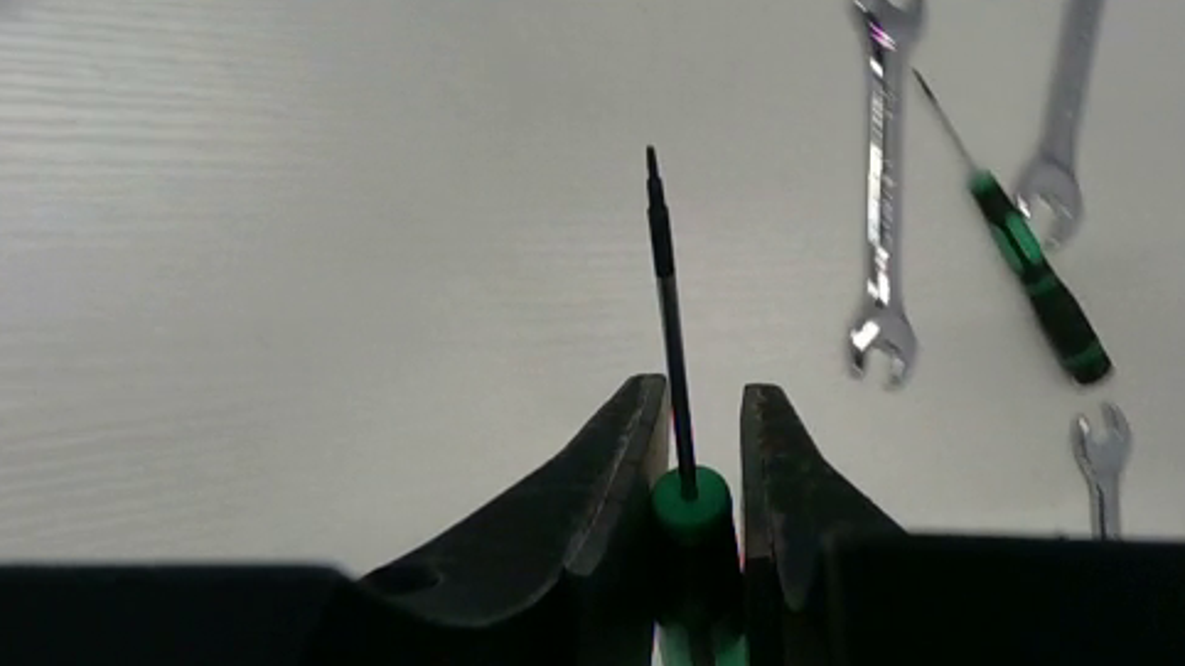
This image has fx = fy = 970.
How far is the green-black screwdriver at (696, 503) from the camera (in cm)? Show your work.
True size ≈ 1.0 cm
Edge pixels: (652, 506), (731, 501)
Size in pixels = √((731 - 652)² + (506 - 501)²) = 79 px
Distance = focal length · true size / size in pixels = 970 · 1.0 / 79 = 12.3 cm
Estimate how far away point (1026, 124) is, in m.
0.391
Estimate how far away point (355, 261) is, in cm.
27.1
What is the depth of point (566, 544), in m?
0.083
